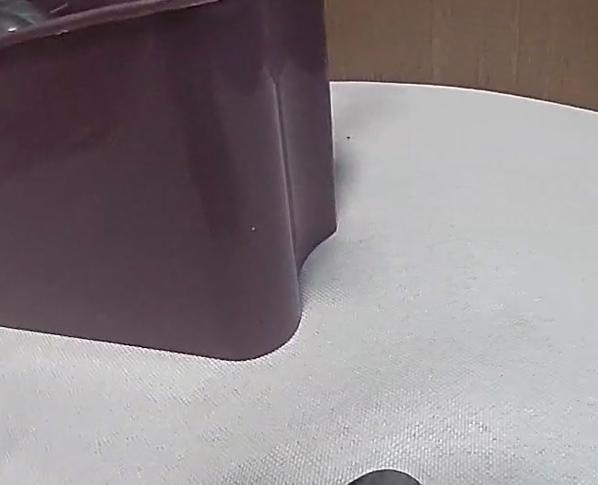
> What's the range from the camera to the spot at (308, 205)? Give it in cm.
17.6
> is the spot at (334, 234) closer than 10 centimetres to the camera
no
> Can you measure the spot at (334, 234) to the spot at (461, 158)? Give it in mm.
78
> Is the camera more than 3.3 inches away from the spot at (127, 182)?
yes
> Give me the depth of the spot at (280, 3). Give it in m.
0.123
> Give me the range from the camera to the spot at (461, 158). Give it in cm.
24.4
